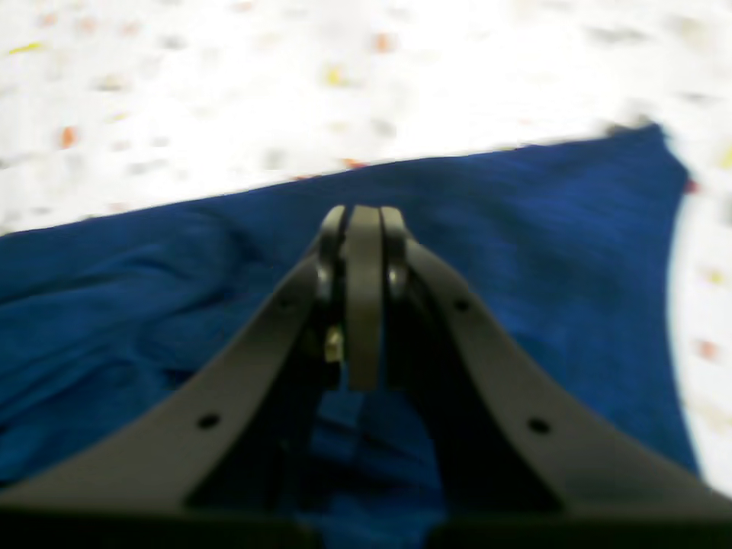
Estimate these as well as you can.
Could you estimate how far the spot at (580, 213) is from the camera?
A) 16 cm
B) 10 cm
A

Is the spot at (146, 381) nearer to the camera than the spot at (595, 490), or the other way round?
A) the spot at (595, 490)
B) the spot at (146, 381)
A

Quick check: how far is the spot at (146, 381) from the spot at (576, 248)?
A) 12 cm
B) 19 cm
B

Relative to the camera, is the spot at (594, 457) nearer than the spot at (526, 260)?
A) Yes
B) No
A

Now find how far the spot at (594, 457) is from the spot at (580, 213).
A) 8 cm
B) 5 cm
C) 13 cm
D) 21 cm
C

